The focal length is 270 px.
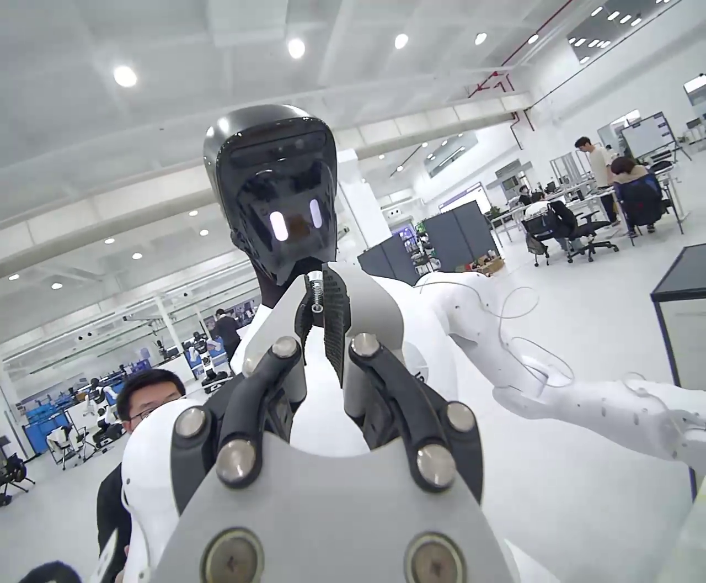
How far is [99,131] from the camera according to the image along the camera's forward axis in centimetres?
330.9

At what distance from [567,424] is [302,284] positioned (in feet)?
5.945

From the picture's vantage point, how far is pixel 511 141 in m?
6.439

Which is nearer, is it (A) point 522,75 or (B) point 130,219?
(B) point 130,219

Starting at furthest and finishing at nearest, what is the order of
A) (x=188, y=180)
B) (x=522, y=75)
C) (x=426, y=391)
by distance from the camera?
(x=522, y=75) > (x=188, y=180) > (x=426, y=391)

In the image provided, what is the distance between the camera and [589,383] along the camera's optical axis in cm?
42.8

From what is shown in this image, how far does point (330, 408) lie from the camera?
11.27 inches

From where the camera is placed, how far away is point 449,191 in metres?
6.419

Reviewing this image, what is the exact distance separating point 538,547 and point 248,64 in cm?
507.1

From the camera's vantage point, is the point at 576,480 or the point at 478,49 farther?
the point at 478,49

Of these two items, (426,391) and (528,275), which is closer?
(426,391)

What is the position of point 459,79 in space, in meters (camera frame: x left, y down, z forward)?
(-2.646, -4.390, 5.426)

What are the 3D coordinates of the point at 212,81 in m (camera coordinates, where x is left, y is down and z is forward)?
(1.689, -2.703, 3.440)

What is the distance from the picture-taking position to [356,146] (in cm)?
536.3

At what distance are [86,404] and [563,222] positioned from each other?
761.2 centimetres

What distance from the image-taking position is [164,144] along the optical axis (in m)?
3.945

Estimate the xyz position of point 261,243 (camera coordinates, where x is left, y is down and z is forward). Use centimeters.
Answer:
(10.1, -5.0, 34.4)

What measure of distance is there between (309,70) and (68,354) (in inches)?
273.88

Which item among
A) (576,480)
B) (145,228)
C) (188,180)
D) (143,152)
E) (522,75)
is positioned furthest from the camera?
(522,75)

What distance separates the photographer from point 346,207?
5134 millimetres

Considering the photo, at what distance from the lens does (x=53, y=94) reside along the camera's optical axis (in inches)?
103.98

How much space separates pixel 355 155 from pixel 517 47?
4332mm

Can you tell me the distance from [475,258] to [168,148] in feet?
16.518
